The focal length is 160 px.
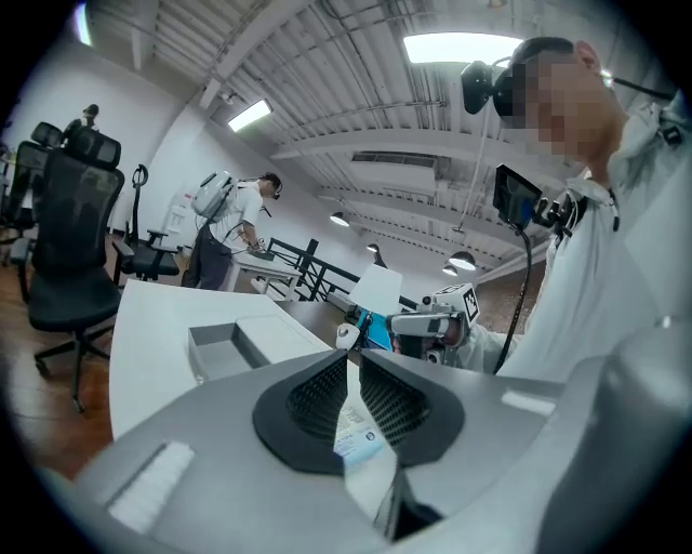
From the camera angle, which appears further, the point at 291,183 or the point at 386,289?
the point at 291,183

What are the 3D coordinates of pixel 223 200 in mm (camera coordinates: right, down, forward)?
(-995, -598, 1046)

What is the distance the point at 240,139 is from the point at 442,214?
4.733 metres

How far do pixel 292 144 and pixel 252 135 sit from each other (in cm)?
105.3

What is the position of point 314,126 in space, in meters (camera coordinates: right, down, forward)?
(-0.605, -2.665, 2.267)

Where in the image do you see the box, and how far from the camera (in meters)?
(222, 350), 0.321 meters

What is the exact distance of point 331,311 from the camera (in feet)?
3.500

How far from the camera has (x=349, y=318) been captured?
1.076 m

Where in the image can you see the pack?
(356, 435)

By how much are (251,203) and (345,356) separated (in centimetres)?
152.6

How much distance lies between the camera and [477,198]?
85.03 inches

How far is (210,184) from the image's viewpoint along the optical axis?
0.975 m

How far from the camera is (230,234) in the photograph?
3.954ft

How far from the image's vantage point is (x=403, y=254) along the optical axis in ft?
16.297

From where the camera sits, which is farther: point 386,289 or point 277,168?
point 277,168

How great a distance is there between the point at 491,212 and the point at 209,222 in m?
3.963

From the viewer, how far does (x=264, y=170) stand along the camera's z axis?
10.725 ft

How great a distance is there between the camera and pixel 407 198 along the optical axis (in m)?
3.336

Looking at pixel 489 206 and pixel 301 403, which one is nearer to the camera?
pixel 301 403
